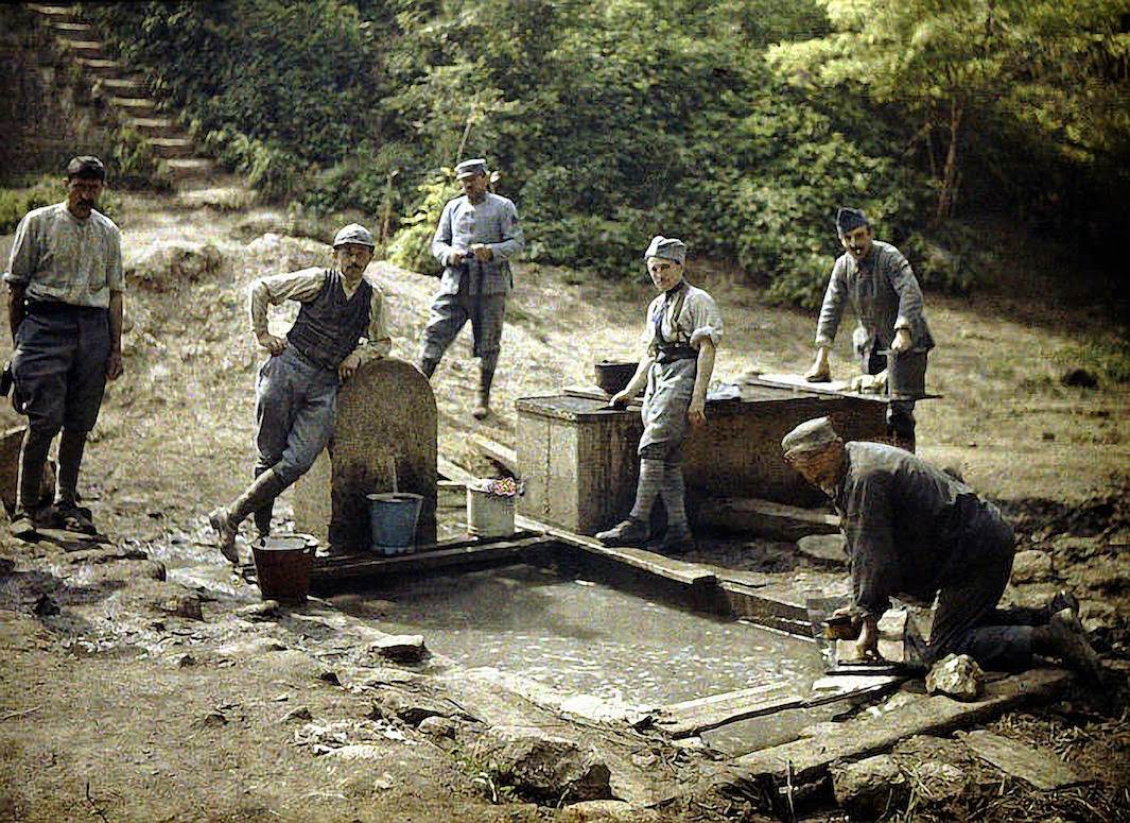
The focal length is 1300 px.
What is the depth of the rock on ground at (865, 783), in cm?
444.1
